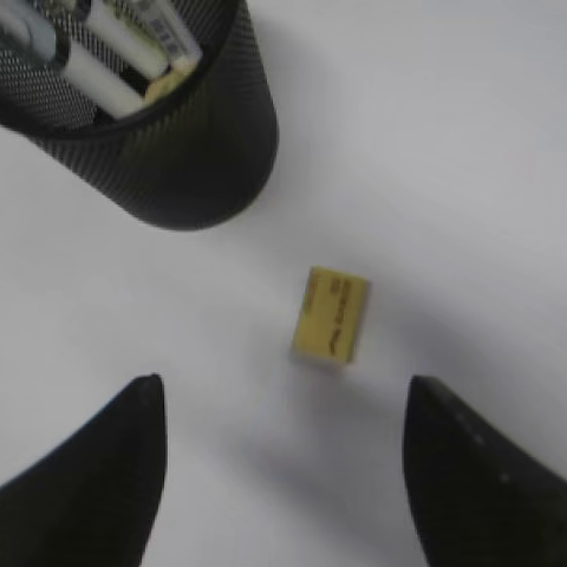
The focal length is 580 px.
In the camera picture, the vertical way to aim at the pen at 23,28 is up.
For alignment with the yellow eraser at 326,333, the direction of travel is right.
Looking down the gripper's axis, the fingertips are behind the pen at 23,28 by 6.9 cm.
Relative to the jaws, the side-to-side position of the pen at 23,28 is 7.0 cm left.
